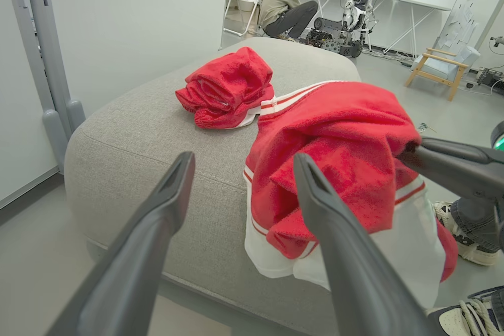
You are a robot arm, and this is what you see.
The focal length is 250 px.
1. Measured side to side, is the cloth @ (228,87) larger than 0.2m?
nope
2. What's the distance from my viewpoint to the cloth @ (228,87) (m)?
0.33m
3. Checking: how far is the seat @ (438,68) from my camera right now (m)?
2.02m
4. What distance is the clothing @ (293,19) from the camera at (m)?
2.59m
